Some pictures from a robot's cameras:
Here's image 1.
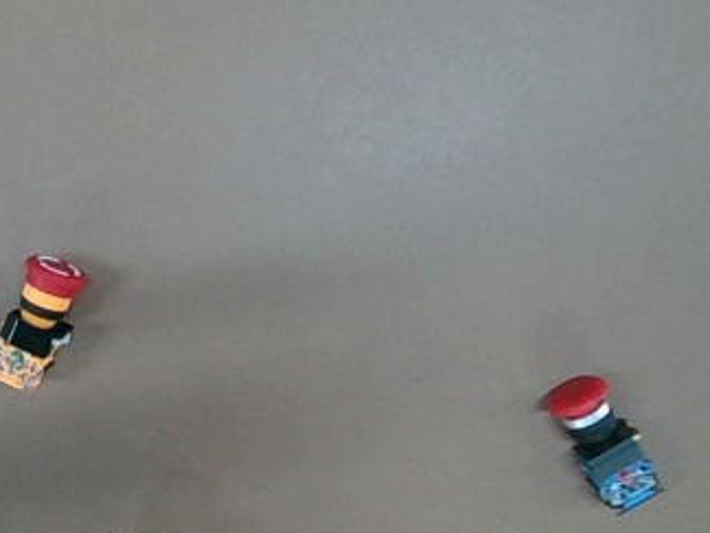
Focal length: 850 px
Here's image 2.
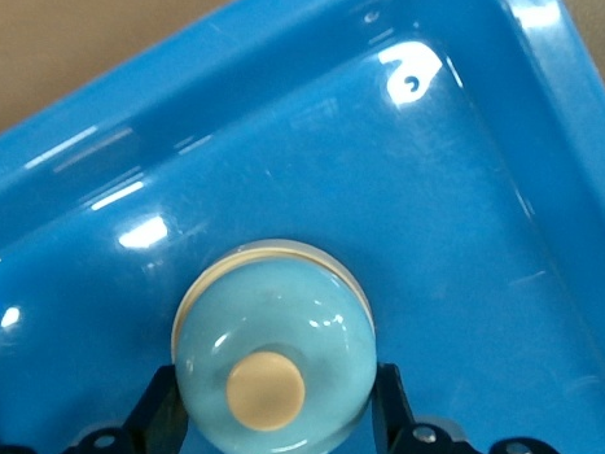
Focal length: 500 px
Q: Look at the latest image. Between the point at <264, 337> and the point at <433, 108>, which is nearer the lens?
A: the point at <264, 337>
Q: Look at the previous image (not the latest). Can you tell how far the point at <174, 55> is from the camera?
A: about 51.0 cm
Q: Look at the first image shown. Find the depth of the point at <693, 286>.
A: about 54.0 cm
